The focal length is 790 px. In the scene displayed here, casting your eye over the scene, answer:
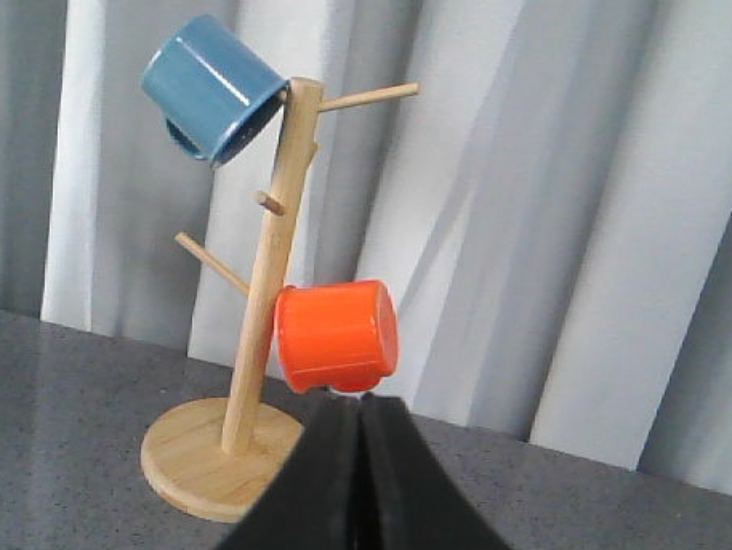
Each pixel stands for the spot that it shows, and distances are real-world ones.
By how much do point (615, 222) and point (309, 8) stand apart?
0.28 meters

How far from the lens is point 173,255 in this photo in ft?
2.33

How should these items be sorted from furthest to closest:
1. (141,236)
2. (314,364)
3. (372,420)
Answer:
(141,236) → (314,364) → (372,420)

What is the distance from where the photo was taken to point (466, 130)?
58.9cm

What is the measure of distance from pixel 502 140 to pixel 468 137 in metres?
0.03

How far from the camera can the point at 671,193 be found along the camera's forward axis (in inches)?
23.27

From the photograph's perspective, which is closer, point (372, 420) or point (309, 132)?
point (372, 420)

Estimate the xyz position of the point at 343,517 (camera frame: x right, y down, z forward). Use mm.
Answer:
(-2, 25, 82)

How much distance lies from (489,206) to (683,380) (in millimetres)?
233

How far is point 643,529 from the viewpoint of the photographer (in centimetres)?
62.9

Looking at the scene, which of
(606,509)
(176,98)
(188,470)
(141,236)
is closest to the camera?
(176,98)

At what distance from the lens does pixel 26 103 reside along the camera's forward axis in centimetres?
66.5

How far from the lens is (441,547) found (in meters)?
0.07

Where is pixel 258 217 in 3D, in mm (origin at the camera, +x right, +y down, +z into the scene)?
(-89, -48, 653)

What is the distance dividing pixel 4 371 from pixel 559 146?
47.3 cm

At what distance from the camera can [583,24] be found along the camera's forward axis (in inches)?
22.87

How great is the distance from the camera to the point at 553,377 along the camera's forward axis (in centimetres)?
68.3

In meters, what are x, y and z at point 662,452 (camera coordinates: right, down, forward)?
(0.261, 0.157, 0.706)

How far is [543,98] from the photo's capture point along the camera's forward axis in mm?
591

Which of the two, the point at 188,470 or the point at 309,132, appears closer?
the point at 309,132

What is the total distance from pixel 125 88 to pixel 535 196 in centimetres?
33.8

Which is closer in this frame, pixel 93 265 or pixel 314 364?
pixel 314 364

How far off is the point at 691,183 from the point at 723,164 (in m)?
0.03
